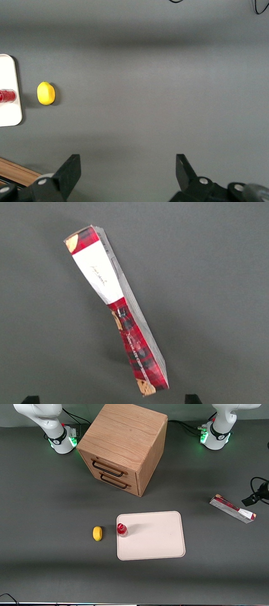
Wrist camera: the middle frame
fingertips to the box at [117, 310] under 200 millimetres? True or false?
true
